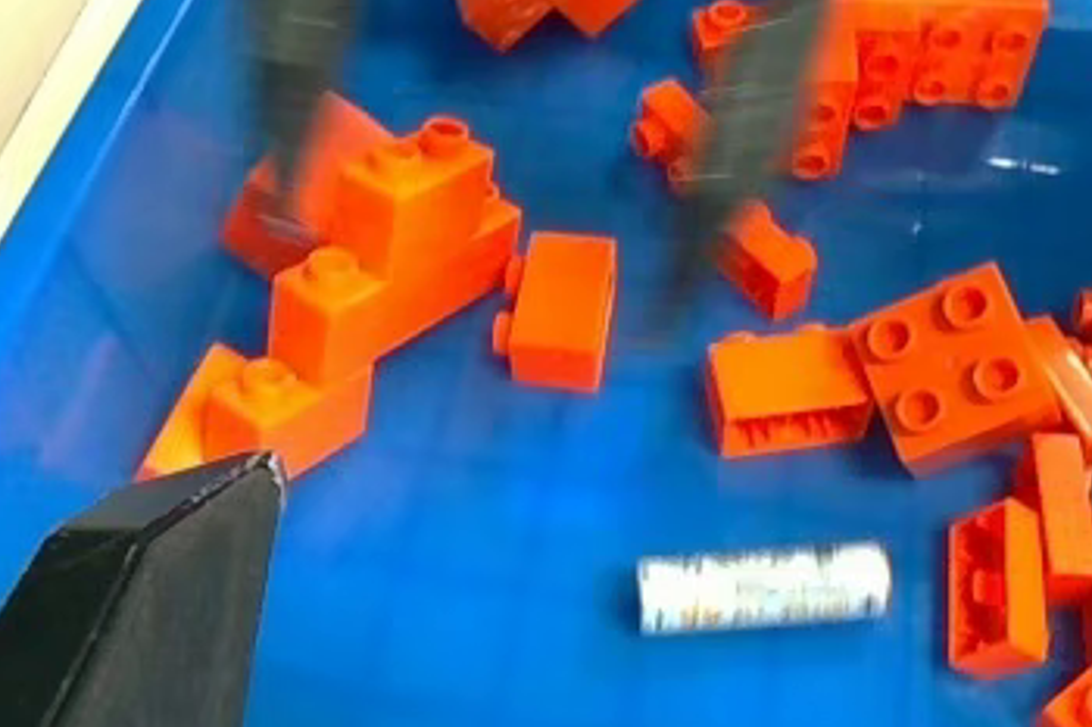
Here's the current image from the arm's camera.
[INFO] the battery at (762, 591) overall length (centimetres): 4.4
[INFO] object width the battery at (762, 591) (centimetres): 1.3
